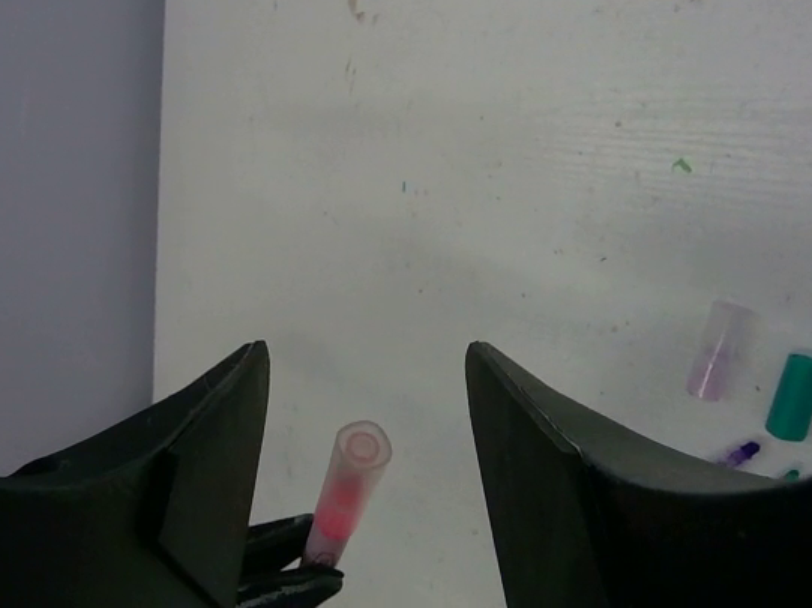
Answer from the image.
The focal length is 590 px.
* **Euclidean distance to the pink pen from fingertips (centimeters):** 3
